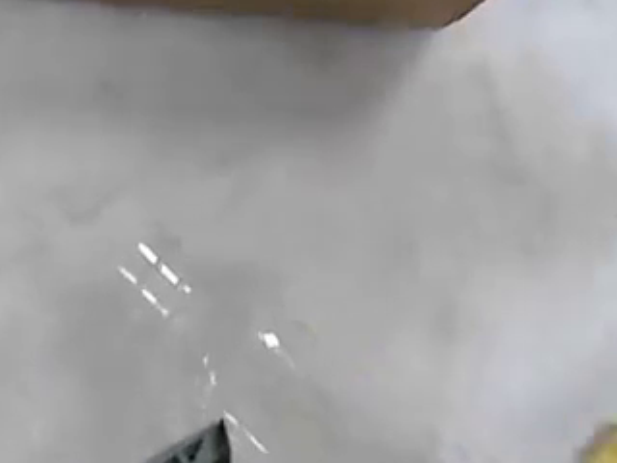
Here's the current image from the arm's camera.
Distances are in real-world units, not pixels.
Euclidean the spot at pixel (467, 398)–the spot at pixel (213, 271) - 7cm
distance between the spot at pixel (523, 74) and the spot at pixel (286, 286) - 8cm
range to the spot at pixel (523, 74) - 22cm
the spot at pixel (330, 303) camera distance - 21cm
